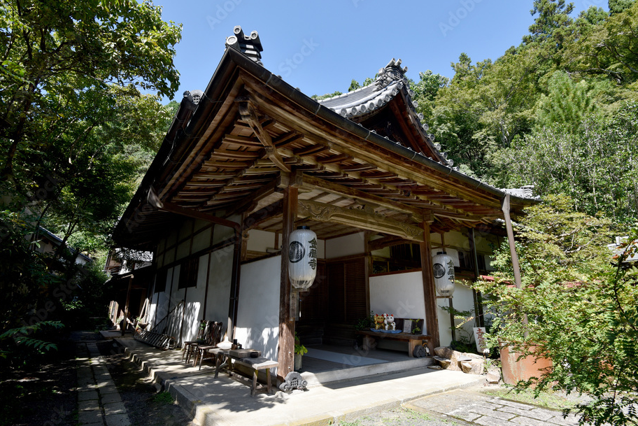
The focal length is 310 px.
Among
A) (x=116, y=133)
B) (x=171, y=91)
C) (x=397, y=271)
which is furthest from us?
(x=116, y=133)

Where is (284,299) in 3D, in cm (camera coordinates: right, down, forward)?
(-57, 142, 504)

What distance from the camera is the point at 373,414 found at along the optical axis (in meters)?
4.14

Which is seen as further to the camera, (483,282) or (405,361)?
(405,361)

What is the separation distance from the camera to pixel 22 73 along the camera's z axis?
164 inches

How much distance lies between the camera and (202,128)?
152 inches

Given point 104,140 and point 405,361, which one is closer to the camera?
point 405,361

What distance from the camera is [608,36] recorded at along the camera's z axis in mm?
17999

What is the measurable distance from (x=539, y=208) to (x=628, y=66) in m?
17.3

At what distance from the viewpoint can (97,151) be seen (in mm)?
10139

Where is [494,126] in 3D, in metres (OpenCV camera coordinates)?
(11.82, -5.77, 21.04)

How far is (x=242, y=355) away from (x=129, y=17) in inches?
248

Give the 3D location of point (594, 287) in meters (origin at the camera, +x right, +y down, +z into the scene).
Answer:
(2.16, 0.58, 2.42)

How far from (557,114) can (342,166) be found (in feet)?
46.3

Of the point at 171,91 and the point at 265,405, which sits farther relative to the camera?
the point at 171,91

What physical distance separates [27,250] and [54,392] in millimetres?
2644

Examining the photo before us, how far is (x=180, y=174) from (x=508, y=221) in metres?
6.36

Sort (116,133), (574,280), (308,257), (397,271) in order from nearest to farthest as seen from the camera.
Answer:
(574,280), (308,257), (397,271), (116,133)

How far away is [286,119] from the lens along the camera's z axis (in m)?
3.81

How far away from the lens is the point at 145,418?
165 inches

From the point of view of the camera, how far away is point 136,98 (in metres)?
8.92

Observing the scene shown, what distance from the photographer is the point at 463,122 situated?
22658 mm

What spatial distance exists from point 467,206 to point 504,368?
3.46 metres
